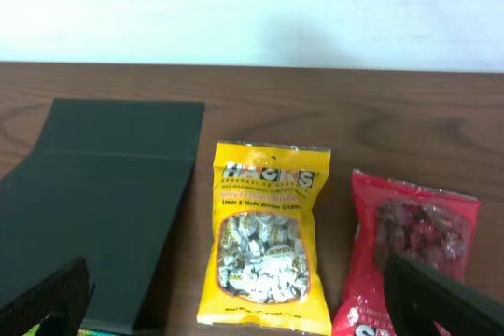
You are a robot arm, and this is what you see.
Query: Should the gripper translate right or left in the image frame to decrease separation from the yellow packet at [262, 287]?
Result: right
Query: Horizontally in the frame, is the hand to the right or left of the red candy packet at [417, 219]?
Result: left
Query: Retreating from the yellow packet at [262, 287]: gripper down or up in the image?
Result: up
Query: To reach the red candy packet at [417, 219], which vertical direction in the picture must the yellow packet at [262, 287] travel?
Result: up
